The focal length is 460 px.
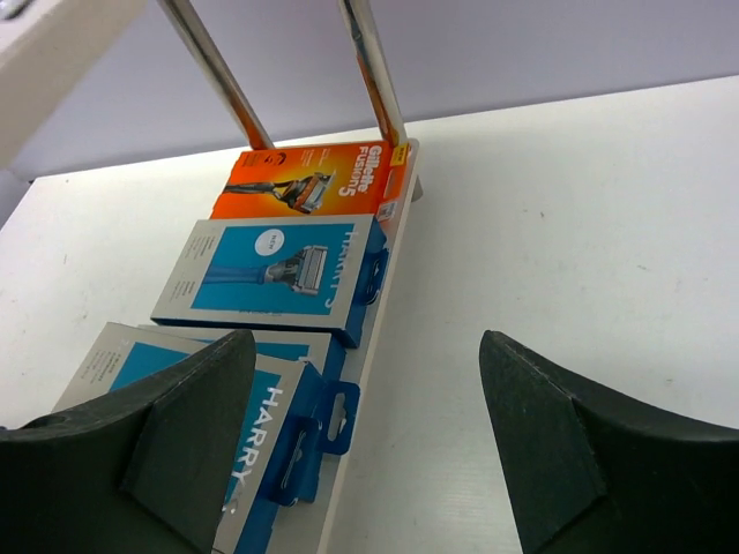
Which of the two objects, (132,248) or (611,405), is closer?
(611,405)

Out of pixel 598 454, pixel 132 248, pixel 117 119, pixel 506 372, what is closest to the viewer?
pixel 598 454

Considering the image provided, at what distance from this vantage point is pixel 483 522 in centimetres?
32.9

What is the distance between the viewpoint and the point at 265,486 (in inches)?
10.17

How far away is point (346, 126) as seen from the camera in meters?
0.629

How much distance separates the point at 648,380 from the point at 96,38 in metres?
0.397

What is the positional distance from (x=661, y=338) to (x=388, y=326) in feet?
0.754

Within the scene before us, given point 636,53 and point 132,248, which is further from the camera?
point 132,248

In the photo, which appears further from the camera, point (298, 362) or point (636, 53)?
point (636, 53)

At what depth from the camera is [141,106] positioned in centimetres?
65.3

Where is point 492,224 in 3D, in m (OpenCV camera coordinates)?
(0.130, -0.053, 0.471)

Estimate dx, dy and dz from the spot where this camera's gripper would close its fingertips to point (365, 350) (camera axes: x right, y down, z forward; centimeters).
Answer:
(0.2, 4.0, 20.9)

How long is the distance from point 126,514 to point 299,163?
0.429 meters

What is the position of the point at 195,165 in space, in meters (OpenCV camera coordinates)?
(-0.261, -0.167, 0.689)

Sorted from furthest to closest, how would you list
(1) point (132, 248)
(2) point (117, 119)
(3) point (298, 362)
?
(2) point (117, 119)
(1) point (132, 248)
(3) point (298, 362)

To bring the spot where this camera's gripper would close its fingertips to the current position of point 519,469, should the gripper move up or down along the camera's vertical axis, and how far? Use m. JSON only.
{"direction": "down", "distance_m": 0.028}

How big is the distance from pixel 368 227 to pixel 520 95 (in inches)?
11.98

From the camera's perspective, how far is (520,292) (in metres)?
0.420

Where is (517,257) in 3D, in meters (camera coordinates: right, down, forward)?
(0.146, -0.017, 0.441)

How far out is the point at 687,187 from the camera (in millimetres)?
429

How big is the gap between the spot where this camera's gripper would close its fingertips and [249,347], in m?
0.035

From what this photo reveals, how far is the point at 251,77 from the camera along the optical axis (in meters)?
0.586

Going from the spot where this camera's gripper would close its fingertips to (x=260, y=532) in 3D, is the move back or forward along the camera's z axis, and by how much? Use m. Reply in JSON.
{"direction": "forward", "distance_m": 0.109}

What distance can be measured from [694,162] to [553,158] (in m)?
0.130

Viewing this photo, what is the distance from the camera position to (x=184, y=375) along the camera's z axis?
0.100 metres

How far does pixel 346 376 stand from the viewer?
1.145 feet
